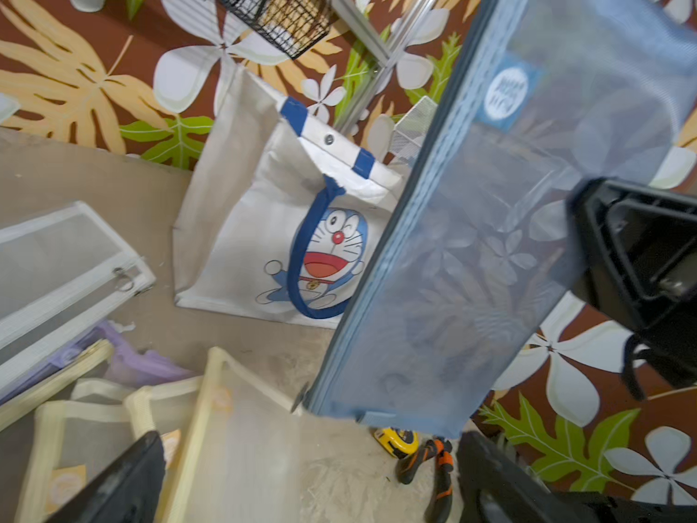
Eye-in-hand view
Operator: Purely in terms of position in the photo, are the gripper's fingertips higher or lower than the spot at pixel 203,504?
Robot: Higher.
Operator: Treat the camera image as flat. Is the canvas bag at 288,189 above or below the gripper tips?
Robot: Above.
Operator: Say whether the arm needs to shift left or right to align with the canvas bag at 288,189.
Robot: Left.
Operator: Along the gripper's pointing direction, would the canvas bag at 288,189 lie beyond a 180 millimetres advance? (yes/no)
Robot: Yes.
